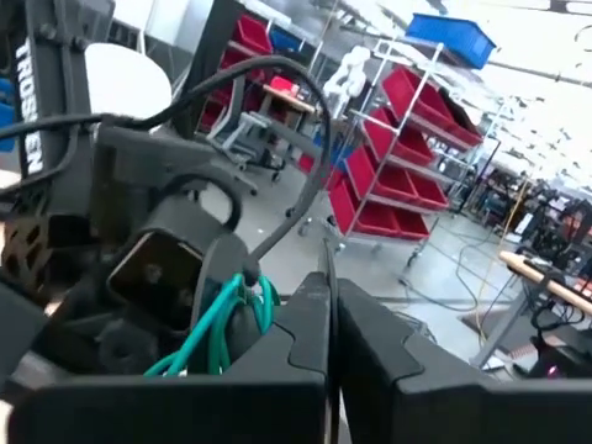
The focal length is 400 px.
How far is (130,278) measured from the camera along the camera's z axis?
17.7 cm

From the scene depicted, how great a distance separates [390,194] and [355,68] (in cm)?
106.9

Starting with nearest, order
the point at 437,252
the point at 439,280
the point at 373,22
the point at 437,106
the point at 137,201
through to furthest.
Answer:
the point at 137,201, the point at 437,106, the point at 439,280, the point at 437,252, the point at 373,22

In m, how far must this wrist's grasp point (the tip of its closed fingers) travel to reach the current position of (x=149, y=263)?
0.101

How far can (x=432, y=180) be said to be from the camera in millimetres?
3531

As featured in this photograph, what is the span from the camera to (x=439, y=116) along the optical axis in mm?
2990

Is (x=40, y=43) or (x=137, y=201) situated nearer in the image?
(x=137, y=201)

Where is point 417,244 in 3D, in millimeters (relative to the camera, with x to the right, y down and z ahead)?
(1157, 219, 3811)

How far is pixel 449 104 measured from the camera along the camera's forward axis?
10.466 ft

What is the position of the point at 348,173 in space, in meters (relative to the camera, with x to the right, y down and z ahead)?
(0.421, -0.392, 3.228)

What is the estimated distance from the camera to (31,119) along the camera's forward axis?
0.277 m

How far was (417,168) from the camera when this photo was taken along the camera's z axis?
3226 millimetres

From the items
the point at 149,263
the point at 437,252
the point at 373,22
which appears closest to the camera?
the point at 149,263

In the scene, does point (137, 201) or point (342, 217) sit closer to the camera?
point (137, 201)

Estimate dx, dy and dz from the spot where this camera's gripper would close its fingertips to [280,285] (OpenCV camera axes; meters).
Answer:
(-0.105, 0.368, 2.316)

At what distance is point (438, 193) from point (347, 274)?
1233 millimetres

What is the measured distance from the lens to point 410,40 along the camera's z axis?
116.45 inches

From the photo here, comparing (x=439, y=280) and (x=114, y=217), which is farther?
(x=439, y=280)

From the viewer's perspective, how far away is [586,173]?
14.906ft

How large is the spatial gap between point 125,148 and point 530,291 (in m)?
2.314

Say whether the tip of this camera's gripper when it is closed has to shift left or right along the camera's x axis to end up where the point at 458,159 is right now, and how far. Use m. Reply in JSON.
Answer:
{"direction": "right", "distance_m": 1.429}

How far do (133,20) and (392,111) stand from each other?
2929 mm

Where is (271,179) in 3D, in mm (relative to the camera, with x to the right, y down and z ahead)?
(-273, -476, 4489)

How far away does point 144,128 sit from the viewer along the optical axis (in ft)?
0.793

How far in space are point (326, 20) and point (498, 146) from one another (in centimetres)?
276.4

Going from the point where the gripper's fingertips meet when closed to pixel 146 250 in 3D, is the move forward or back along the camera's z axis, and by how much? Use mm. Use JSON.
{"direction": "forward", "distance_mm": 66}

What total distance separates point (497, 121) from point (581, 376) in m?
3.932
